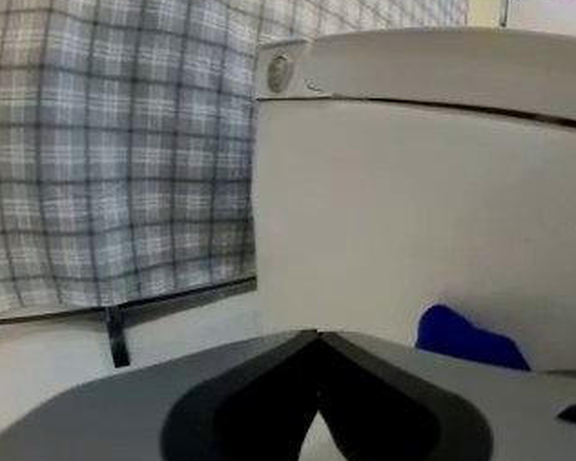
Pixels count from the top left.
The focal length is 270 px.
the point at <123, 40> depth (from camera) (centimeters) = 32.0
